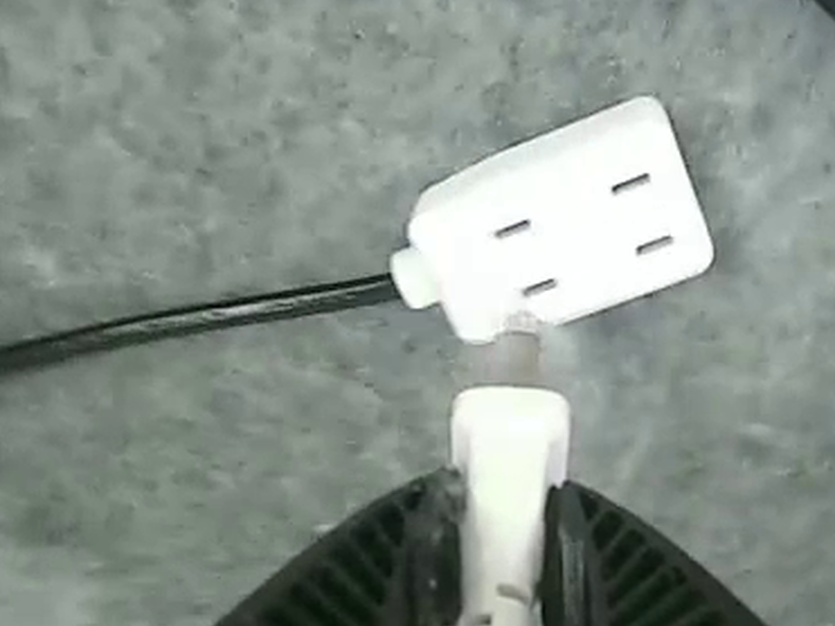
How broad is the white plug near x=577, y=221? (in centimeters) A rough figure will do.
~3 cm
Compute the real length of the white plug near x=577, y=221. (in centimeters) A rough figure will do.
~6 cm
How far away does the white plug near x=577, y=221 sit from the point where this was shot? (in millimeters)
~178 mm
